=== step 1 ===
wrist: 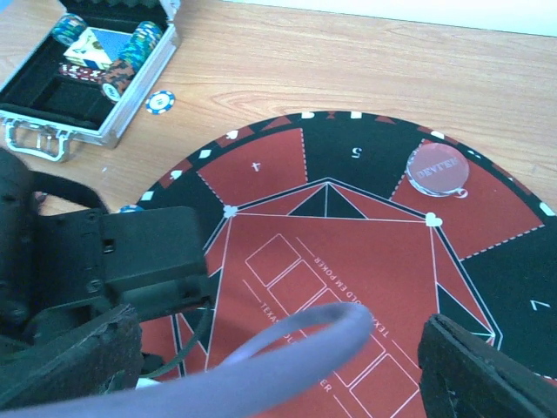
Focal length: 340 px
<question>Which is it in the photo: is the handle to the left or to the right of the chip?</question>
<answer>left</answer>
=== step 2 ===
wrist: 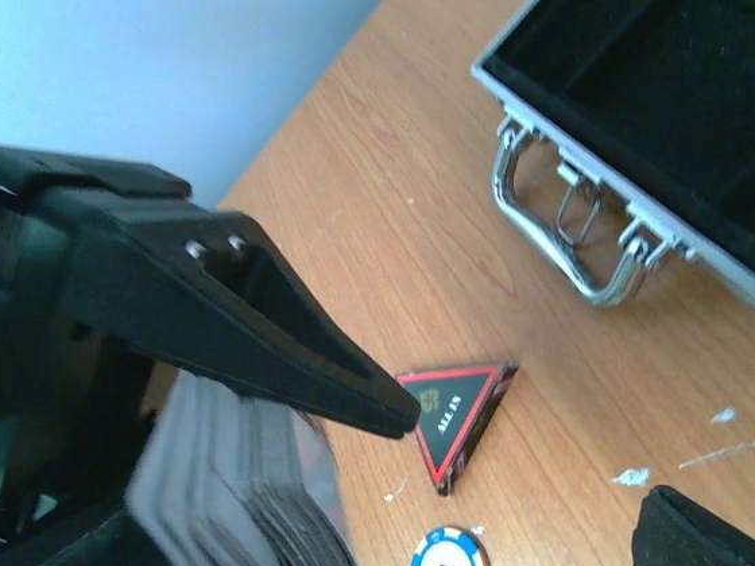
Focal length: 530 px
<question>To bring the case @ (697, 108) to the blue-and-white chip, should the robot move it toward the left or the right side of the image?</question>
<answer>left</answer>
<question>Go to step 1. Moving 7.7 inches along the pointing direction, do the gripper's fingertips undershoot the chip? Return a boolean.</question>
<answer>true</answer>
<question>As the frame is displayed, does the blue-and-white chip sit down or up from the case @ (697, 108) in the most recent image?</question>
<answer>down</answer>
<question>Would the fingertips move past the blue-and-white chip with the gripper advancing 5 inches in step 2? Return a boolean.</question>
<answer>true</answer>
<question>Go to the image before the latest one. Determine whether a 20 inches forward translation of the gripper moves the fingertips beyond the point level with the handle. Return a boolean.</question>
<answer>true</answer>
